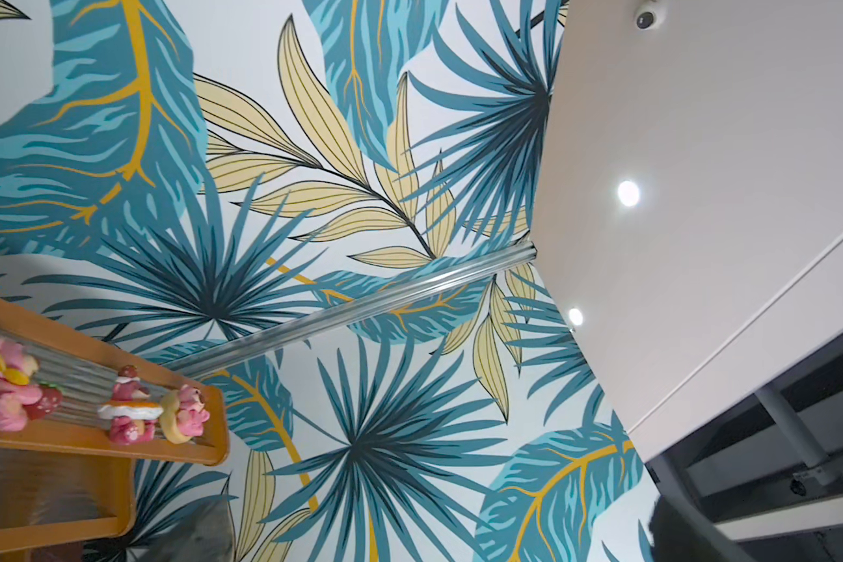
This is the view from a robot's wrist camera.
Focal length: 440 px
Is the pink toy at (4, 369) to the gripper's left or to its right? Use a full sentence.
From the hand's current position, the pink toy at (4, 369) is to the left.
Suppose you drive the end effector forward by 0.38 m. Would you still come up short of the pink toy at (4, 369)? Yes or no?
No
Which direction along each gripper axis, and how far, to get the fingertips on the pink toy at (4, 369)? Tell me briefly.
Go 0.294 m left, 0.102 m down and 0.173 m forward.
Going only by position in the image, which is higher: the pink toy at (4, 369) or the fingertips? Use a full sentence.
In the image, the pink toy at (4, 369) appears higher than the fingertips.
